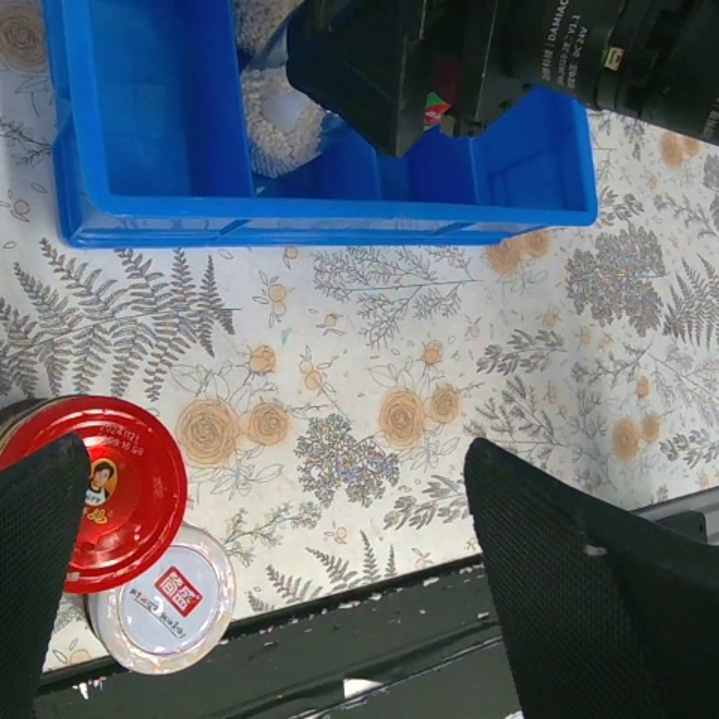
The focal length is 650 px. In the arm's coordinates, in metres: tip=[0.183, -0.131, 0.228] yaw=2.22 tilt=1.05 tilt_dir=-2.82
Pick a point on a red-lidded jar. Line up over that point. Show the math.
Red-lidded jar: at (137, 490)
Spot straight below the gripper: (157, 438)
Offset right in the picture ≈ -0.007 m
Offset up in the picture ≈ -0.017 m
Picture right, in the arm's axes = (cos(yaw), sin(yaw)) = (cos(2.22), sin(2.22)) = (-0.605, 0.797)
Picture up, in the arm's axes = (-sin(yaw), cos(yaw)) = (-0.797, -0.605)
Move = offset right × picture right + offset up × picture up = -0.007 × (-0.605, 0.797) + (-0.017) × (-0.797, -0.605) = (0.018, 0.005) m
Goal = tip + move = (0.183, -0.131) + (0.018, 0.005) = (0.201, -0.126) m
Distance to move = √(0.018² + 0.005²) = 0.019 m
Lined up before moving (within 0.02 m)? 0.019 < 0.02, so yes
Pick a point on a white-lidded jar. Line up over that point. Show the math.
White-lidded jar: at (159, 620)
Spot straight below the gripper: (157, 438)
Offset right in the picture ≈ 0.015 m
Offset up in the picture ≈ -0.076 m
Picture right, in the arm's axes = (cos(yaw), sin(yaw)) = (cos(2.22), sin(2.22)) = (-0.605, 0.797)
Picture up, in the arm's axes = (-sin(yaw), cos(yaw)) = (-0.797, -0.605)
Move = offset right × picture right + offset up × picture up = 0.015 × (-0.605, 0.797) + (-0.076) × (-0.797, -0.605) = (0.051, 0.058) m
Goal = tip + move = (0.183, -0.131) + (0.051, 0.058) = (0.234, -0.073) m
Distance to move = √(0.051² + 0.058²) = 0.077 m
Lined up before moving (within 0.02 m)? 0.077 ≥ 0.02, so no
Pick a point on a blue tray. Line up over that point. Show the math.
Blue tray: at (155, 45)
Spot straight below the gripper: (157, 438)
Offset right in the picture ≈ 0.035 m
Offset up in the picture ≈ 0.225 m
Picture right, in the arm's axes = (cos(yaw), sin(yaw)) = (cos(2.22), sin(2.22)) = (-0.605, 0.797)
Picture up, in the arm's axes = (-sin(yaw), cos(yaw)) = (-0.797, -0.605)
Move = offset right × picture right + offset up × picture up = 0.035 × (-0.605, 0.797) + 0.225 × (-0.797, -0.605) = (-0.201, -0.108) m
Goal = tip + move = (0.183, -0.131) + (-0.201, -0.108) = (-0.018, -0.239) m
Distance to move = √((-0.201)² + (-0.108)²) = 0.228 m
Lined up before moving (within 0.02 m)? 0.228 ≥ 0.02, so no
